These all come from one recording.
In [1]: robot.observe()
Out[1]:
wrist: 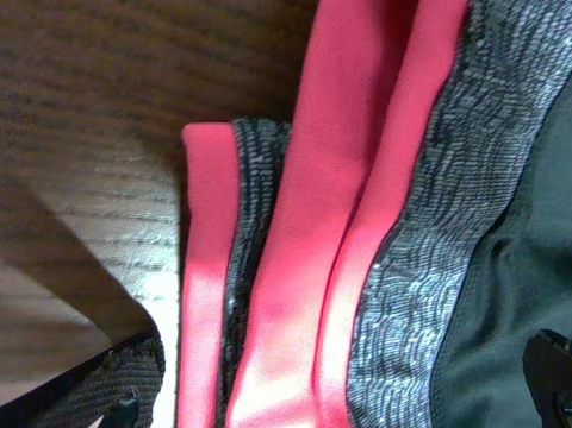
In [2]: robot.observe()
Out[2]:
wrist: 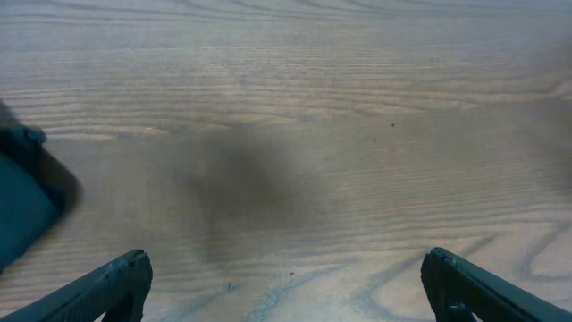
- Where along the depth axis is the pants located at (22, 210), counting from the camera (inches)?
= 9.9
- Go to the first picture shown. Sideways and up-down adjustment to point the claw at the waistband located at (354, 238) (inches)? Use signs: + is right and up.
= 0.1, 1.3
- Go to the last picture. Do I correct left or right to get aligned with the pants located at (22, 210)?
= left
